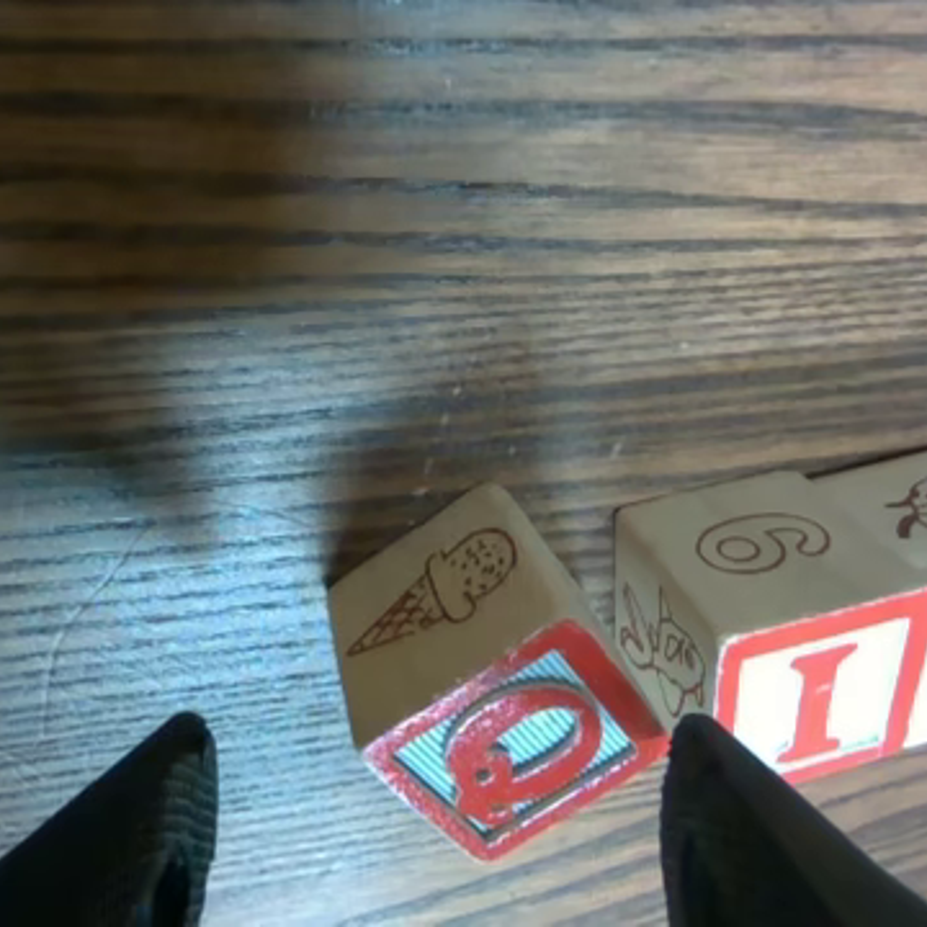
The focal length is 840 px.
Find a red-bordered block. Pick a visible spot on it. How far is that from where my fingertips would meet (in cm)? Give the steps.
Where the fingertips would meet: pixel (420, 761), depth: about 9.5 cm
Red-bordered block: pixel (542, 732), depth: about 9.9 cm
Forward = object depth - fingertip depth = 9.9 - 9.5 = 0.4 cm
Right of the fingertips: about 1.4 cm
Down from the fingertips: about -0.2 cm
Total distance = sqrt(forward^2 + right^2 + down^2) = sqrt(0.4^2 + 1.4^2 + (-0.2)^2) = 1.5 cm
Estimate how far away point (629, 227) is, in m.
0.10
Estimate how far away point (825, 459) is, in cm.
12.7
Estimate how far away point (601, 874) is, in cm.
16.6
